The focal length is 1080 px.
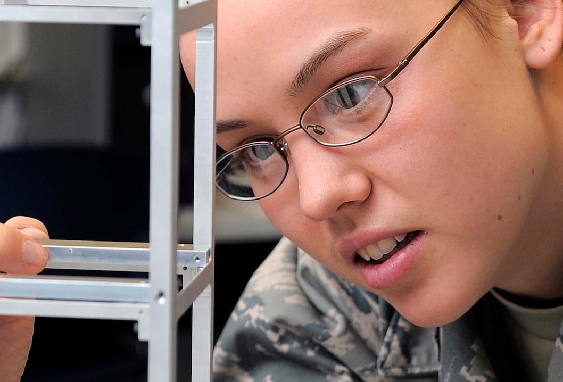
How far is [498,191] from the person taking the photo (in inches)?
35.2

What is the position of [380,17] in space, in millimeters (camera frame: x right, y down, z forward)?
(79, -139, 857)

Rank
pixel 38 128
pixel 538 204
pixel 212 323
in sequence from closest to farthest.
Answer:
pixel 212 323
pixel 538 204
pixel 38 128

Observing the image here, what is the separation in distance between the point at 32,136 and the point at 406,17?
7.10 feet

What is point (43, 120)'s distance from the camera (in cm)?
282

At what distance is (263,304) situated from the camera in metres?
1.17

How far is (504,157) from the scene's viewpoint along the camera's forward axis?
90 centimetres

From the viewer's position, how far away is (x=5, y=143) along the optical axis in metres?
3.06

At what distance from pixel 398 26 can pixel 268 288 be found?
42 cm

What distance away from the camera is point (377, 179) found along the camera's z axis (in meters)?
0.86

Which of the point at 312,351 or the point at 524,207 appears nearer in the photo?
the point at 524,207

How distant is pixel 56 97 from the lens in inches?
107

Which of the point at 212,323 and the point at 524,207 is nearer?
the point at 212,323

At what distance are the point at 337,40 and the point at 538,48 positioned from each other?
0.22 m

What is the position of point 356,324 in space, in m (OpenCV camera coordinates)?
(0.08, 0.14, 1.15)

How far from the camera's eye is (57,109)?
2717mm

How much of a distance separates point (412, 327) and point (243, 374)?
0.62 feet

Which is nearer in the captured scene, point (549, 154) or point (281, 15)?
point (281, 15)

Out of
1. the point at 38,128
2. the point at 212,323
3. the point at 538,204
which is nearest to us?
the point at 212,323

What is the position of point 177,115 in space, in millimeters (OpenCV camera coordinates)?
(-59, -43, 611)

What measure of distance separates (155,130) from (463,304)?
390 mm

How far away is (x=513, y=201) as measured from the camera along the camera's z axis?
0.91 metres

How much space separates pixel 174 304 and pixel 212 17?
8.2 inches
